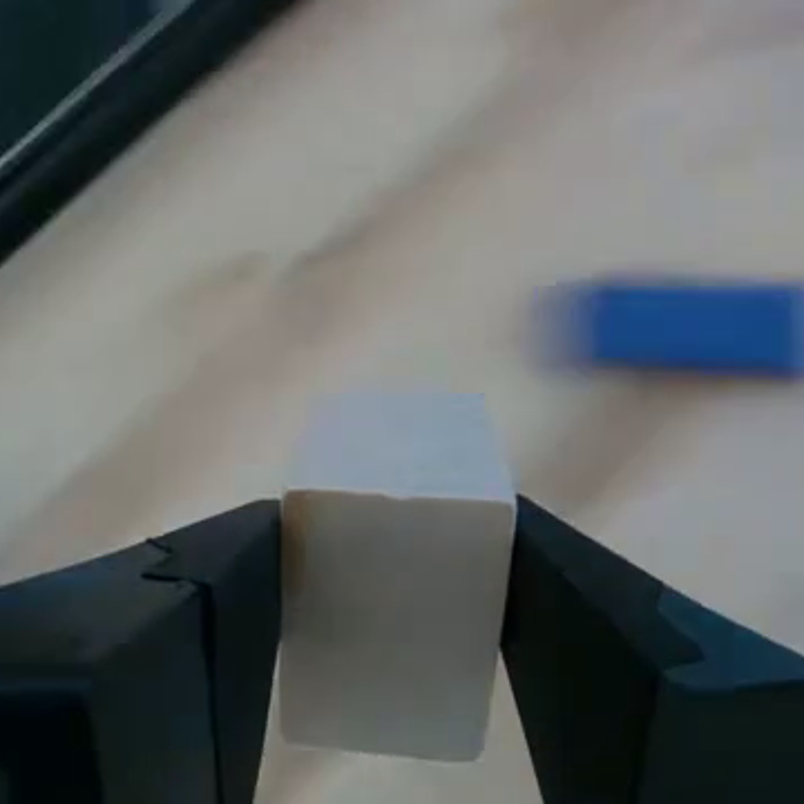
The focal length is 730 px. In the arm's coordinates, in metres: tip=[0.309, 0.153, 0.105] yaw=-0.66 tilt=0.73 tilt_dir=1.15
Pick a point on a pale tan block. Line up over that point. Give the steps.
Pale tan block: at (398, 568)
Going straight down, the gripper lands at: (379, 535)
Gap right in the picture ≈ 0.004 m
Gap up in the picture ≈ -0.007 m
Picture right, in the arm's axes = (cos(yaw), sin(yaw)) = (cos(-0.66), sin(-0.66)) = (0.790, -0.613)
Picture up, in the arm's axes = (-sin(yaw), cos(yaw)) = (0.613, 0.790)
Move = gap right × picture right + gap up × picture up = 0.004 × (0.790, -0.613) + (-0.007) × (0.613, 0.790) = (-0.001, -0.008) m
New position = tip + move = (0.309, 0.153) + (-0.001, -0.008) = (0.308, 0.145) m
Length of the move = √((-0.001)² + (-0.008)²) = 0.008 m
Already lined up (within 0.02 m)? 0.008 < 0.02, so yes
